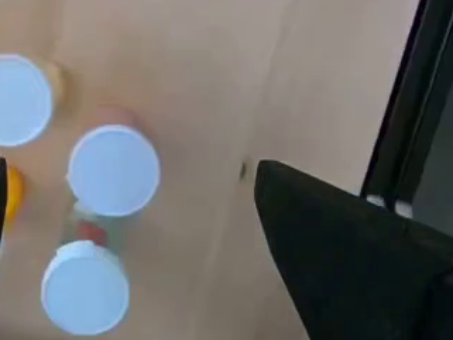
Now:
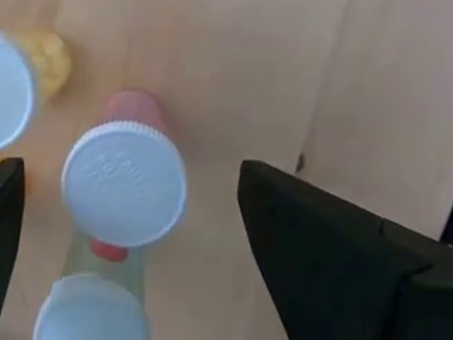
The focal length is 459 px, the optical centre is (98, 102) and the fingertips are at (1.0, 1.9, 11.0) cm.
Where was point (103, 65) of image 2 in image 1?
[92, 86]
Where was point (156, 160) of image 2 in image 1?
[139, 154]
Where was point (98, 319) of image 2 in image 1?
[92, 276]
